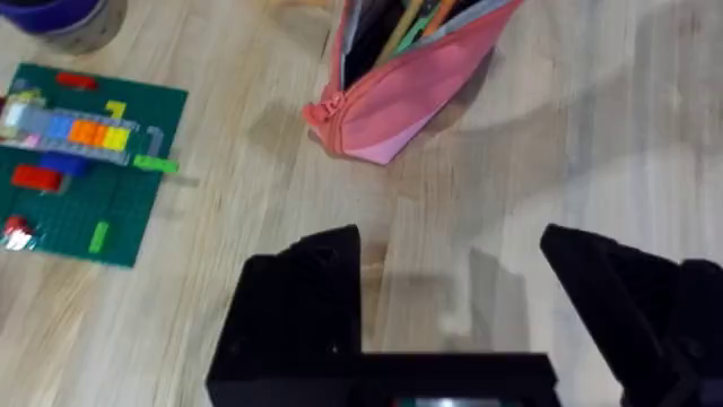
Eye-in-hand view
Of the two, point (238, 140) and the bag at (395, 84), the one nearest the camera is the bag at (395, 84).
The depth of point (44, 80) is 14.6 inches.
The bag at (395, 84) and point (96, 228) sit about 10.2 inches from each other.
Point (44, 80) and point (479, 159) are 15.5 inches apart.
